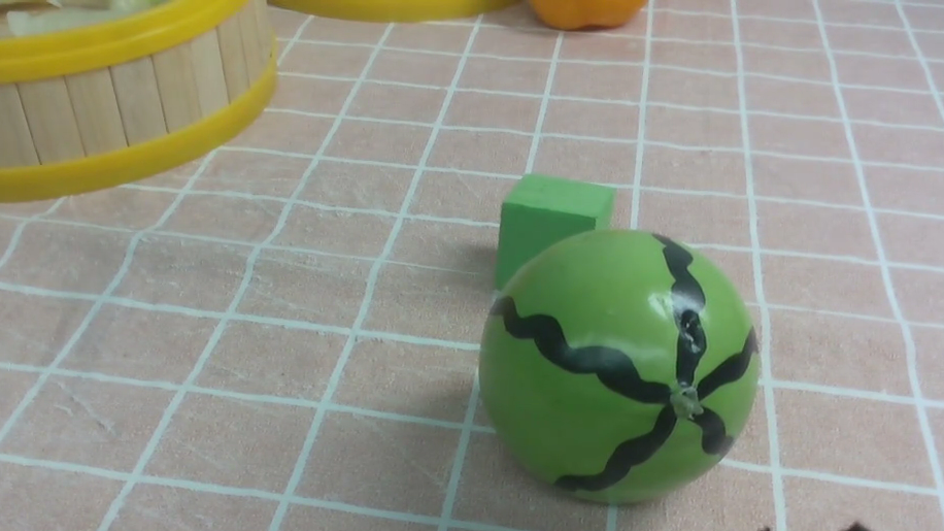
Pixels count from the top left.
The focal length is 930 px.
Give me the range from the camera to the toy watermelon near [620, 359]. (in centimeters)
22.8
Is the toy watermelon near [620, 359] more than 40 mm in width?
Yes
